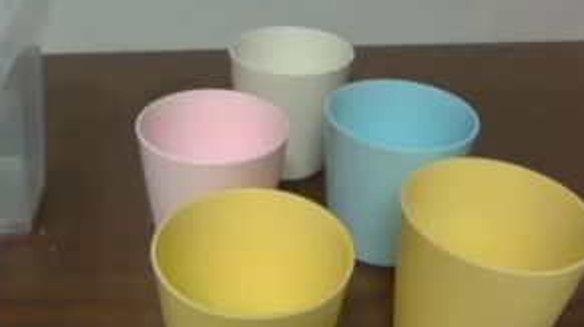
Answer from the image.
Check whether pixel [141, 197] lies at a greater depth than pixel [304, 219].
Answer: yes
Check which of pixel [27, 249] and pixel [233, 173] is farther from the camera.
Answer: Comparing pixel [233, 173] and pixel [27, 249], the more distant object is pixel [27, 249].
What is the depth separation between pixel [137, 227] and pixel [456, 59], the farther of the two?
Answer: The depth gap between pixel [137, 227] and the farther pixel [456, 59] is 241 mm.
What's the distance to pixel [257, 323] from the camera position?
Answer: Relative to the camera, pixel [257, 323] sits at a depth of 222 mm.
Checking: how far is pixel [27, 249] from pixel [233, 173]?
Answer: The estimated distance from pixel [233, 173] to pixel [27, 249] is 143 mm.
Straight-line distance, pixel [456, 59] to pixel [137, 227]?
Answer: Pixel [456, 59] and pixel [137, 227] sit about 364 mm from each other.
